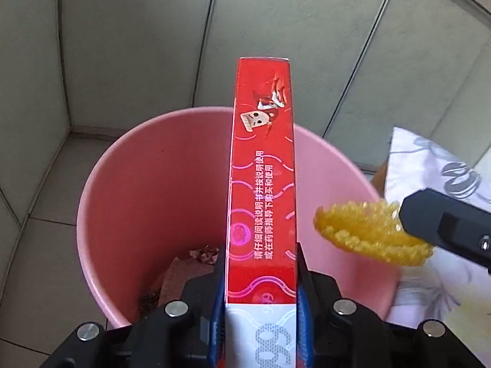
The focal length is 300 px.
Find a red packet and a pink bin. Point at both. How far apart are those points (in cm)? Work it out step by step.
Red packet: at (262, 281), depth ~ 9.0 cm
Pink bin: at (153, 201), depth ~ 25.7 cm
Offset in the image plane ~ 10.0 cm
Depth offset = 25.7 - 9.0 = 16.7 cm
Total distance = sqrt(offset in the image plane**2 + depth offset**2) = sqrt(10.0**2 + 16.7**2) = 19.5 cm
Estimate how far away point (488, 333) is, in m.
0.173
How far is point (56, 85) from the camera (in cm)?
60.5
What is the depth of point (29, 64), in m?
0.449
